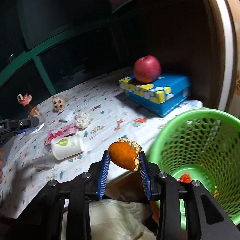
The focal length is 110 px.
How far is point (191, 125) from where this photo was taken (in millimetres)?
243

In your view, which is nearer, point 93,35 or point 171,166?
point 171,166

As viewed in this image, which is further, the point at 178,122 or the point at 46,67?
the point at 46,67

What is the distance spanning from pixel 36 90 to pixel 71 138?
0.678m

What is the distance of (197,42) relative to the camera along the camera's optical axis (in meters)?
0.203

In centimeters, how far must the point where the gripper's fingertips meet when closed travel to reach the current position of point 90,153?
19.9

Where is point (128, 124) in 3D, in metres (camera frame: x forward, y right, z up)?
(0.341, 0.026, -0.014)

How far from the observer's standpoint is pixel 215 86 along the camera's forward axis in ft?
0.794

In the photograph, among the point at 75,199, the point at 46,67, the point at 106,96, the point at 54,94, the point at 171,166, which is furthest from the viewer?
the point at 54,94

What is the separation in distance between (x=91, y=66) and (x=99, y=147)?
695 mm

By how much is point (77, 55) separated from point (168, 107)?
732 mm

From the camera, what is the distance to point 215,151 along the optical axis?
0.243 metres

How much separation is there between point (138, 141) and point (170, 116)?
0.423ft

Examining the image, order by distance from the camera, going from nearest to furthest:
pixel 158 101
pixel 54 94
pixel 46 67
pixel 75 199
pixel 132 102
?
pixel 75 199 < pixel 158 101 < pixel 132 102 < pixel 46 67 < pixel 54 94

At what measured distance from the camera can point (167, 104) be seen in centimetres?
29.9

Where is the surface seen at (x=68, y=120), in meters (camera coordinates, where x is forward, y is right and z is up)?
(0.488, -0.239, -0.002)

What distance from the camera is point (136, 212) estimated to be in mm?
393

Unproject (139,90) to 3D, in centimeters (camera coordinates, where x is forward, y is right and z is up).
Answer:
(33.3, 5.9, 8.9)

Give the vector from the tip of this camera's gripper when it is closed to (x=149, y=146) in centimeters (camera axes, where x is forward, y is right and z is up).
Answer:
(12.2, 6.3, -1.7)

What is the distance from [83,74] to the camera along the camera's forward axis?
784 millimetres

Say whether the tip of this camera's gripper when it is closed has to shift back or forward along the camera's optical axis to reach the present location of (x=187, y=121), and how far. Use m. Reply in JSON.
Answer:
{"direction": "forward", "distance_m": 0.111}

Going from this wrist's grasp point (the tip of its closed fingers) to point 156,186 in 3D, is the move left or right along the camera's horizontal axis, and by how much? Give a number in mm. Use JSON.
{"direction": "right", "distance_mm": 20}

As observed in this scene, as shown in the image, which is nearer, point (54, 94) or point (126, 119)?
point (126, 119)

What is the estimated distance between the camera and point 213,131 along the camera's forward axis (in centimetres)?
22.8

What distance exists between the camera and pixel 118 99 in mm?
486

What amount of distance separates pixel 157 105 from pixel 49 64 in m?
0.776

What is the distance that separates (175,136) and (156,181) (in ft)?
0.680
